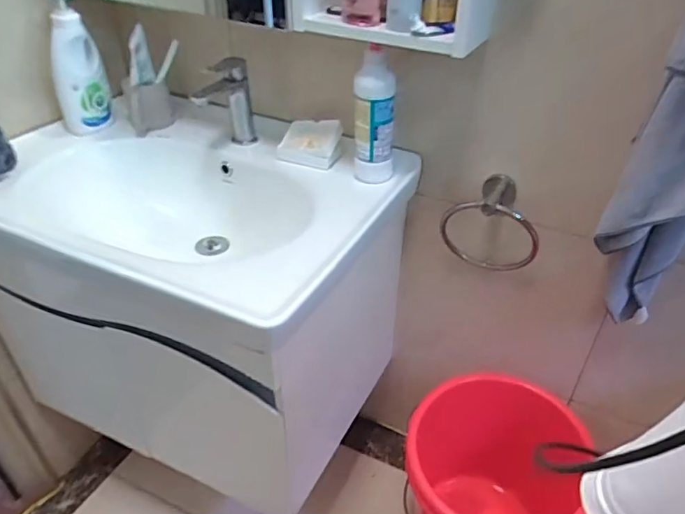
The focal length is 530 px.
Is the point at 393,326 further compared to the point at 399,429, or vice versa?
the point at 399,429

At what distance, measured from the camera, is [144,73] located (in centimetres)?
107.2

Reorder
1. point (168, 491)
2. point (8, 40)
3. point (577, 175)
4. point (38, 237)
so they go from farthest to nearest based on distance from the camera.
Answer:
point (168, 491) > point (8, 40) > point (577, 175) > point (38, 237)

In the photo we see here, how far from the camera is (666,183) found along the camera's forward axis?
689mm

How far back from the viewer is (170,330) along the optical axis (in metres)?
0.765

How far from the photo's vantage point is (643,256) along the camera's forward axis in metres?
0.800

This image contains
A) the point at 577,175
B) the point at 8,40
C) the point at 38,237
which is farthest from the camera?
the point at 8,40

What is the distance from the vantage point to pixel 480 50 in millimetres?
752

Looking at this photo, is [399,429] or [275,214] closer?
[275,214]

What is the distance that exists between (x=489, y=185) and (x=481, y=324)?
0.424 meters

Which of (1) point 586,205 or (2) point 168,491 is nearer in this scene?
(1) point 586,205

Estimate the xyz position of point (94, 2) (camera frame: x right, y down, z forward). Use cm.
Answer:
(-43.5, -44.9, 99.3)

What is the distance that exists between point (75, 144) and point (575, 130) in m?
0.892

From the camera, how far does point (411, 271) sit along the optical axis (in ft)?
3.674

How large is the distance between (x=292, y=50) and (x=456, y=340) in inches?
28.95

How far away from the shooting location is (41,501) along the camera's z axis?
1302mm

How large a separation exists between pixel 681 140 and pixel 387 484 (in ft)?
3.287

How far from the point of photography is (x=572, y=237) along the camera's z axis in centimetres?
90.3

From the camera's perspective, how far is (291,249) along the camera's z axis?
102.9 cm

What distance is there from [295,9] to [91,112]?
44.8cm

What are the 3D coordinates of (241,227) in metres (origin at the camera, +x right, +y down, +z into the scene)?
(-0.196, -0.057, 1.073)

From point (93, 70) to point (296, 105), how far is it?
1.266 feet

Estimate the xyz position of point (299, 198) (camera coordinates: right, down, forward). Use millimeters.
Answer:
(-79, -110, 1027)
